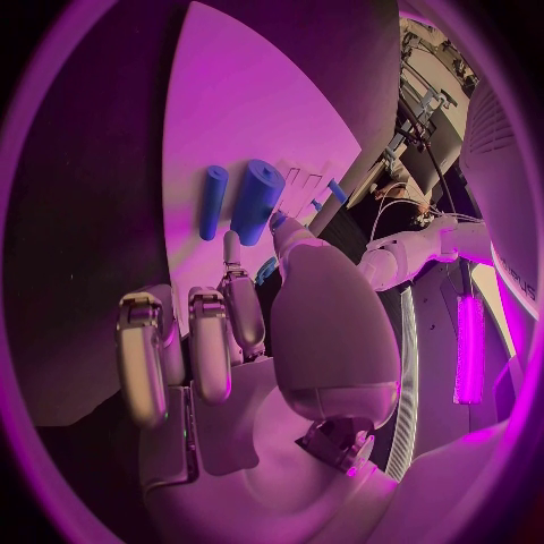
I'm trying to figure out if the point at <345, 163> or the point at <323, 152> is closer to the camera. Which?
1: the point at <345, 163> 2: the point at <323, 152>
2
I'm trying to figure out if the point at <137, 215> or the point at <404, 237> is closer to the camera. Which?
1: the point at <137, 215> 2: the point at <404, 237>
1
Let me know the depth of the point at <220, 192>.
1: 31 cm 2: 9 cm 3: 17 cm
2
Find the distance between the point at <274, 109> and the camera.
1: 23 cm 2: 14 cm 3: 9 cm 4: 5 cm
3
